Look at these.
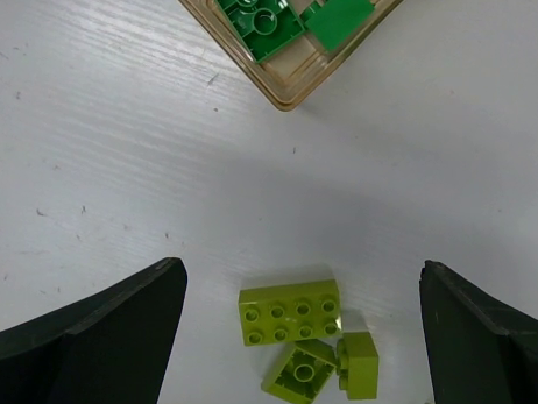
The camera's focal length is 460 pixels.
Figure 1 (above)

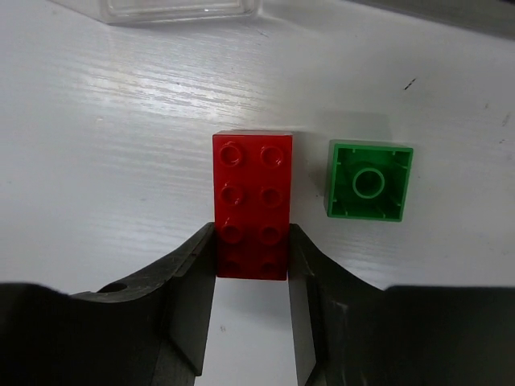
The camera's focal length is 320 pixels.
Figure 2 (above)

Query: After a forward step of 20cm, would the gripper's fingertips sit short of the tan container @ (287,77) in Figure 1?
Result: no
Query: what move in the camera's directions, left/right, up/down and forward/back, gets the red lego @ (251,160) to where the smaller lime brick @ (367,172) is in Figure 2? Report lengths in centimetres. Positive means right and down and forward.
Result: 5, 0, 1
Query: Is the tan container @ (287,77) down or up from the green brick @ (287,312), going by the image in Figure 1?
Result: up
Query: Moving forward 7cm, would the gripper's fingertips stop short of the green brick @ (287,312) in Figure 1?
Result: no
